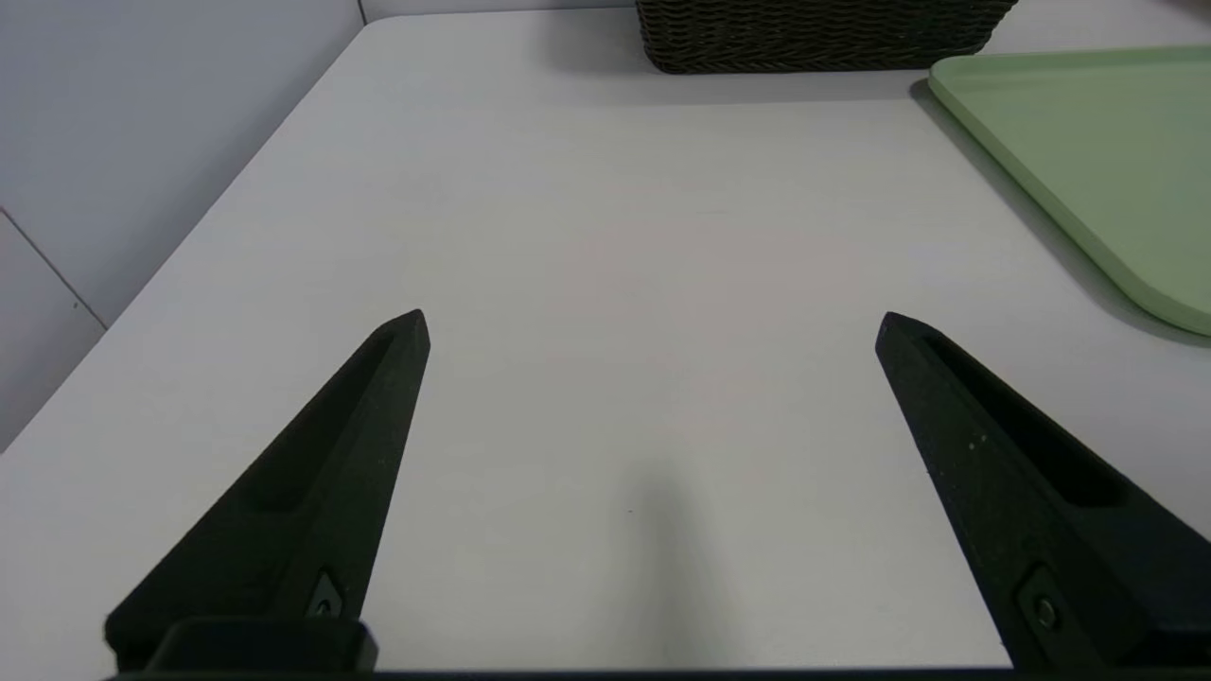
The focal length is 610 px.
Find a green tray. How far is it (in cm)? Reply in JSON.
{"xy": [1091, 119], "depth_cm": 36.2}
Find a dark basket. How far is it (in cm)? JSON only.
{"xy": [708, 36], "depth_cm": 41.2}
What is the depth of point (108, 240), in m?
0.288
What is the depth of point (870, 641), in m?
0.163
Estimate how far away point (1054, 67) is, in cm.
40.5
